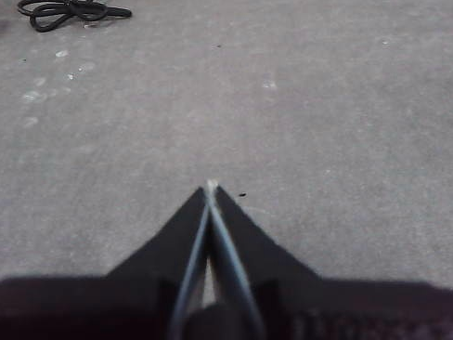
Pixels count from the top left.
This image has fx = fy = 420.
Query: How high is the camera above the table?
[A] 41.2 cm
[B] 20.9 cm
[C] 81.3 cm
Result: [B] 20.9 cm
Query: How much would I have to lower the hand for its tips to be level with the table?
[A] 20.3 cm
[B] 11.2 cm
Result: [B] 11.2 cm
